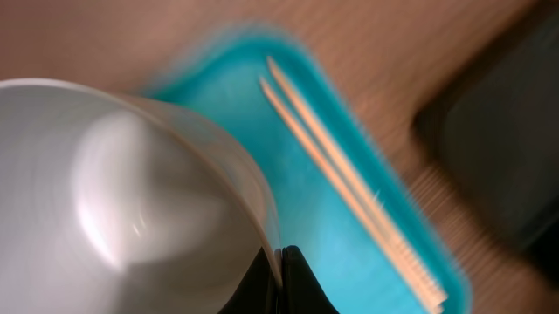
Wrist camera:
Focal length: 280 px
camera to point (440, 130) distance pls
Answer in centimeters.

I'd estimate 21.6 cm.

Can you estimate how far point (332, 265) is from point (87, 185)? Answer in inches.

About 6.9 in, straight-line.

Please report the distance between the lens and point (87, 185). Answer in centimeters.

Looks like 13.2 cm.

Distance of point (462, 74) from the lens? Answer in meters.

Estimated at 0.217 m.

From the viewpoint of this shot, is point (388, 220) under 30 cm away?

yep

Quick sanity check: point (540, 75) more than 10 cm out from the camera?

yep

